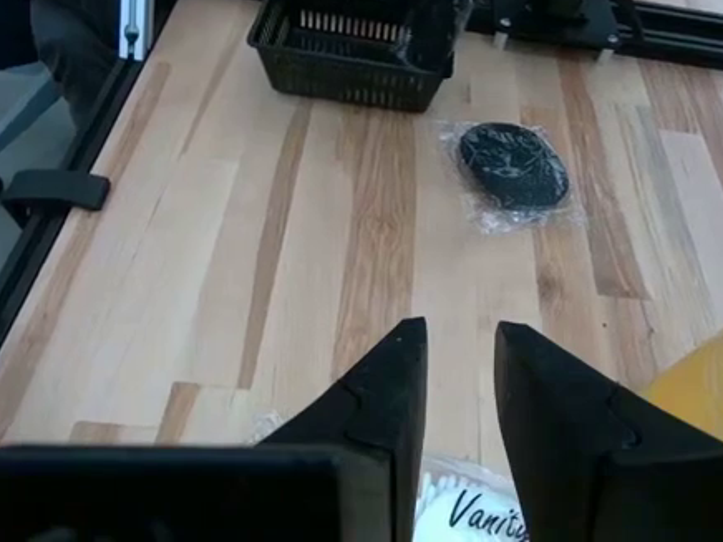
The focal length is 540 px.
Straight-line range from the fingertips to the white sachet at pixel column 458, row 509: 0.195 meters.
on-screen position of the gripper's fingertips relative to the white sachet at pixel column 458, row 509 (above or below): Above.
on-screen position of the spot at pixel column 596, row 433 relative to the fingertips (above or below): Below.
